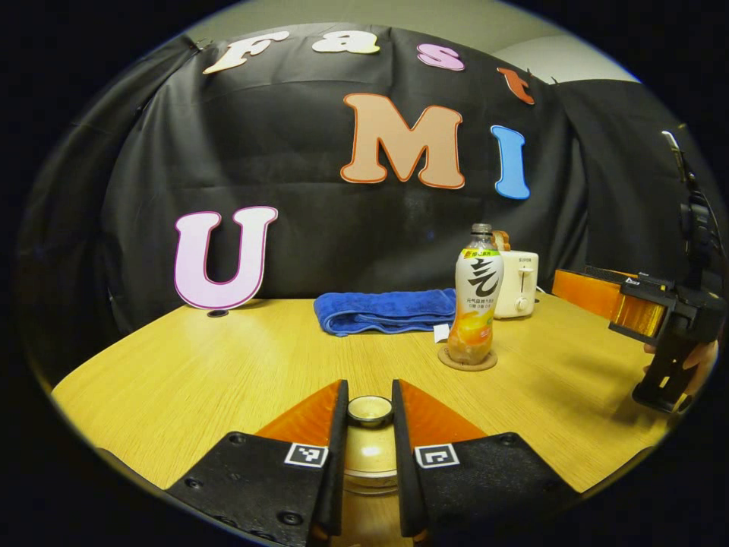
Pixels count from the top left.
Operator: Is the point at column 370, row 256 nearer the camera than the folded towel, or is it the reverse? Don't guess: give None if it isn't shown.
Robot: folded towel
Operator: What's the depth of the point at column 276, row 296 in this frame (centimeters)? A rough figure will do. Number only.
Robot: 64
Operator: Give the pixel coordinates of the worktop. Don't guess: give None if it isn't shown.
Robot: column 228, row 365
Operator: The point at column 205, row 156 — depth (centimeters)? A rough figure will do. Number only.
Robot: 51
